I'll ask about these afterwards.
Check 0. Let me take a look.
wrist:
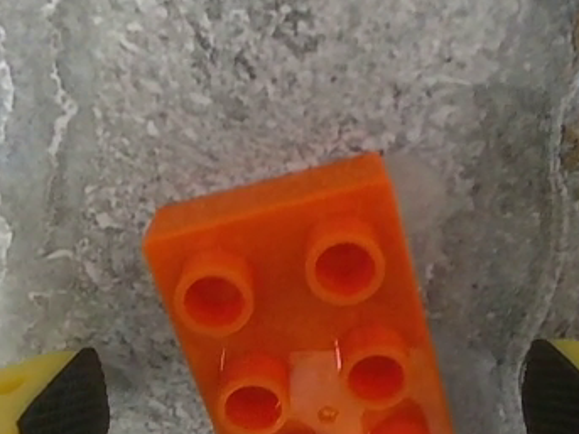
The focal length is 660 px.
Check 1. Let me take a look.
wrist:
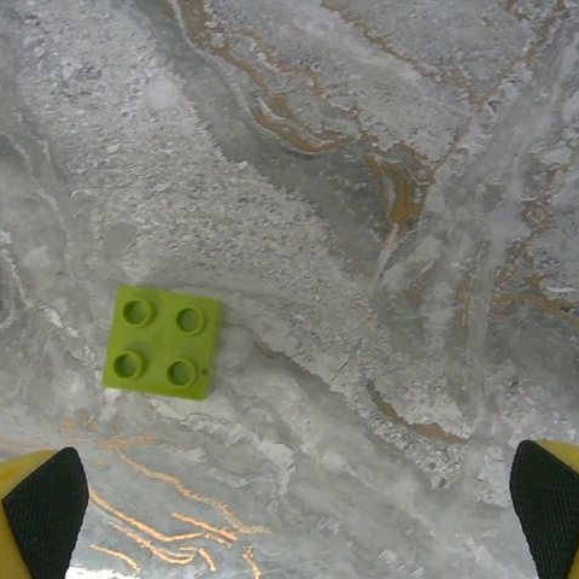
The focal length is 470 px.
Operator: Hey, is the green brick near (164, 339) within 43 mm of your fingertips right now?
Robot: no
